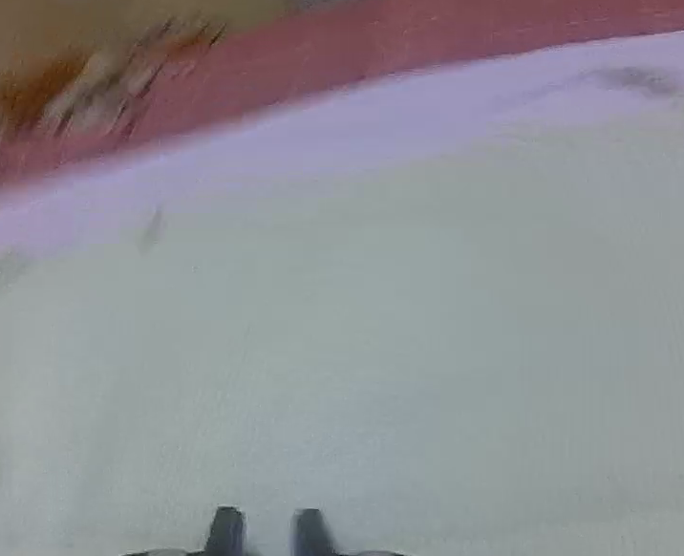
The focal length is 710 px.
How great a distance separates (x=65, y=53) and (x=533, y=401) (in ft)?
6.878

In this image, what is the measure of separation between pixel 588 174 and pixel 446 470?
0.128 metres

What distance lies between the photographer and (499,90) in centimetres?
32.7

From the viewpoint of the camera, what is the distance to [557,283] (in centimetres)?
18.7

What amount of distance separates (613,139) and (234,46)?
70.18 inches

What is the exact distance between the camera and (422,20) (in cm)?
131.6

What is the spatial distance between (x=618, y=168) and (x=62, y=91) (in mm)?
1766

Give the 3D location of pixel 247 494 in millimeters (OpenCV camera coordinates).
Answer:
(-21, 48, 154)

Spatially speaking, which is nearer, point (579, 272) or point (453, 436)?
point (453, 436)

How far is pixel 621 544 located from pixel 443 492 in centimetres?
4.0

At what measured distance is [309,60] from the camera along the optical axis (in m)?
1.500

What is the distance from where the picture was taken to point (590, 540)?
0.126 meters

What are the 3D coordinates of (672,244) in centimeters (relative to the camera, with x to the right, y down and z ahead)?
(9.6, -1.2, 19.2)

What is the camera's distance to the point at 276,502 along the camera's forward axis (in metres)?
0.150

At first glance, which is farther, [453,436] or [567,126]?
[567,126]

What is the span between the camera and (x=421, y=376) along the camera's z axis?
0.564ft

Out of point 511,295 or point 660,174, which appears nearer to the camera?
point 511,295

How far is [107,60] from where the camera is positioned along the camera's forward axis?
182.4 cm

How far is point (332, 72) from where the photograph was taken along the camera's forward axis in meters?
1.375

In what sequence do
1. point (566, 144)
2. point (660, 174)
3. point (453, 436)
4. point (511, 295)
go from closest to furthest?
point (453, 436)
point (511, 295)
point (660, 174)
point (566, 144)

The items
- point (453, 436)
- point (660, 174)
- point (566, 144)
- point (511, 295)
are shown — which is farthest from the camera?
point (566, 144)

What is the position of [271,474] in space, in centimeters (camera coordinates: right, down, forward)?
(-1.6, 4.5, 15.7)

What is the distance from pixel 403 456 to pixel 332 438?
0.018 meters
